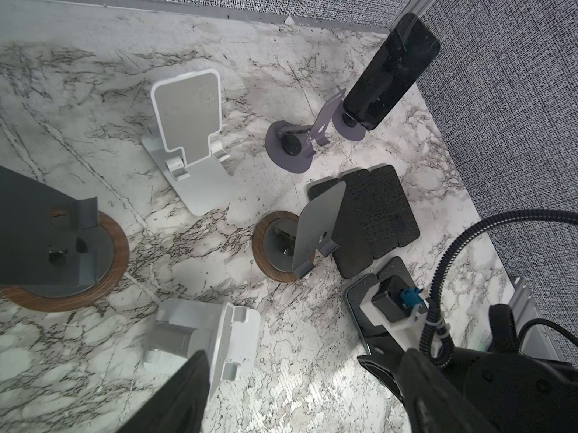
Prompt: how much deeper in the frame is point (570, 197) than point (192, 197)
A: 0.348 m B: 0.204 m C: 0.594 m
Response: B

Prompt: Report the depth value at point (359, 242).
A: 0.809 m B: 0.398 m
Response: B

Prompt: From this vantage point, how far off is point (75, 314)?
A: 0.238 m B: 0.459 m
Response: A

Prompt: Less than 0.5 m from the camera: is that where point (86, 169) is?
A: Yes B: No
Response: A

